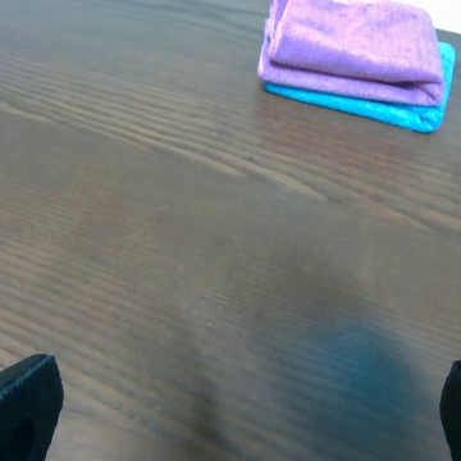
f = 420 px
I want to know the distance between the gripper fingertips and the blue cloth at (415, 117). Answer: approx. 320 millimeters
How far should I advance the hand so its fingertips are level with the fluffy purple terry cloth at (352, 49)? Answer: approx. 294 millimeters
For alignment with the fluffy purple terry cloth at (352, 49), how should the TCP move sideways and vertically in the tool frame? Answer: 83 millimeters right, 57 millimeters up
